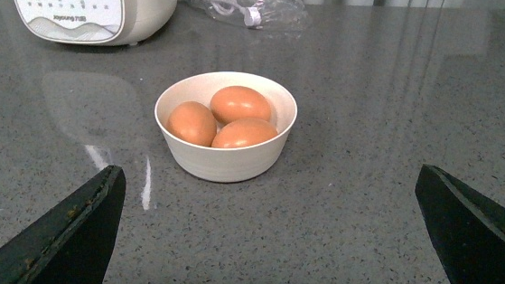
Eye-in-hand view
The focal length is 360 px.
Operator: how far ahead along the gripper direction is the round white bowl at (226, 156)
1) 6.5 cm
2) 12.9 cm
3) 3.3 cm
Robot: 2) 12.9 cm
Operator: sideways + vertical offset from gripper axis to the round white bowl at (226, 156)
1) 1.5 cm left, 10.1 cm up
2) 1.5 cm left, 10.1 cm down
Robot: 2) 1.5 cm left, 10.1 cm down
